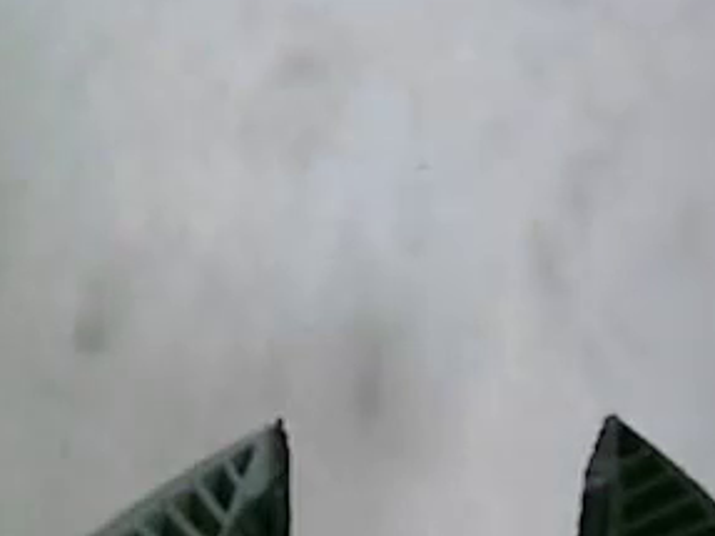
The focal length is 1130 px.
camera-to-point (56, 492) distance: 0.153 m
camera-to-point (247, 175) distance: 0.154 m
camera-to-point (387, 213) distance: 0.150 m
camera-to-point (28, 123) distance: 0.159 m
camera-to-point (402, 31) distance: 0.153 m
